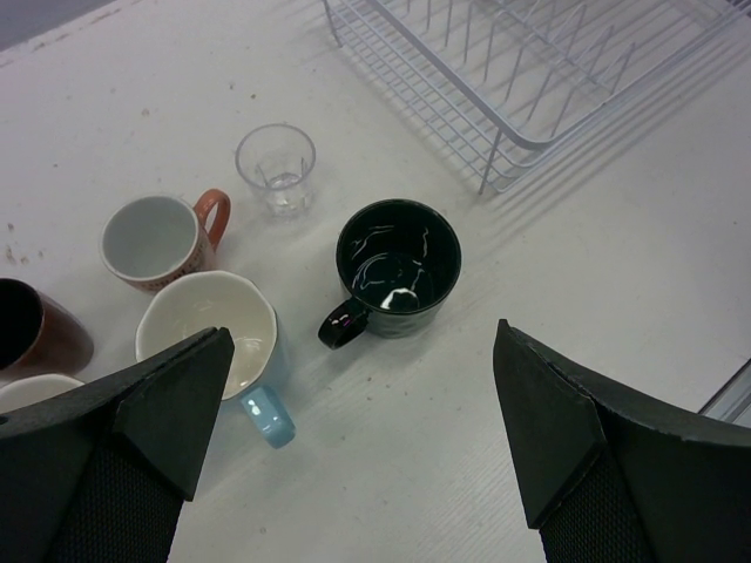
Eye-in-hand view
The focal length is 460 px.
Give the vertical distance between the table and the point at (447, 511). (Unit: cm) ~0.0cm
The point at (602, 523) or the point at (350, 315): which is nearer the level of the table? the point at (350, 315)
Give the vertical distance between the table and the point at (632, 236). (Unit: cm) ~0.0cm
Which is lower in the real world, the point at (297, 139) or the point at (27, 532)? the point at (297, 139)
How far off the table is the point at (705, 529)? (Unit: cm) ~31.4cm
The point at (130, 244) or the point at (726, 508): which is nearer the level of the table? the point at (130, 244)
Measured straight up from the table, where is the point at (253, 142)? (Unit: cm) ~6.4cm
